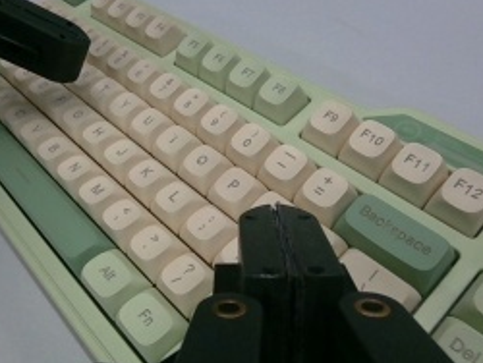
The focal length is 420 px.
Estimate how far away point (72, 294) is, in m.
0.150
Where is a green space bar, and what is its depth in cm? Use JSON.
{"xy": [76, 238], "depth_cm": 16.0}
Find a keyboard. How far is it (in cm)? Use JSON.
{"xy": [116, 165], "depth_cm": 17.6}
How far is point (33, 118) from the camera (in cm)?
20.5
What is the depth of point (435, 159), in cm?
14.4
